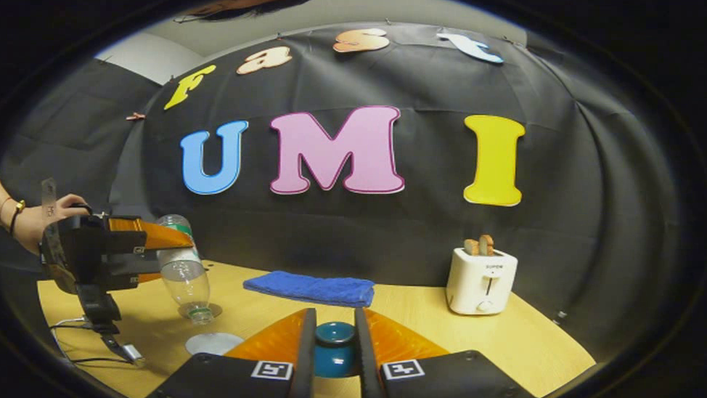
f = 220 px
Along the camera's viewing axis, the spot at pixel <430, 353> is 70 millimeters out.
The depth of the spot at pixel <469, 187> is 528 millimeters.
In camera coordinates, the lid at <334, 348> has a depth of 95 millimeters.
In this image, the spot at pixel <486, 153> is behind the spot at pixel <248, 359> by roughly 446 millimeters.
